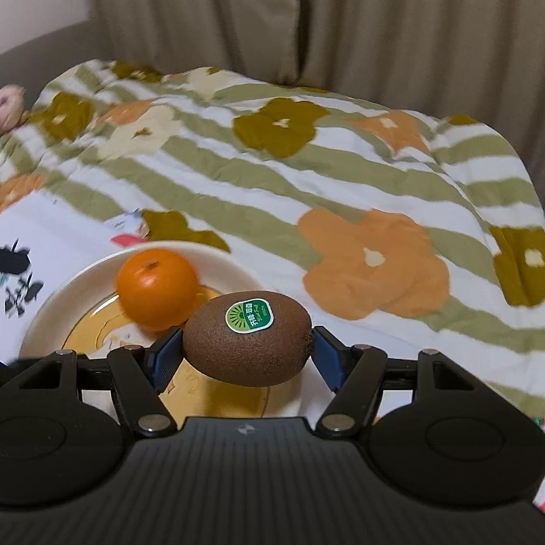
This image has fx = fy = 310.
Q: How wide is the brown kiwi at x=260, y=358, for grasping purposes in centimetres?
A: About 5.3 centimeters.
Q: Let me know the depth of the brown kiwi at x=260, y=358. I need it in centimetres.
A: Somewhere near 11.5 centimeters.
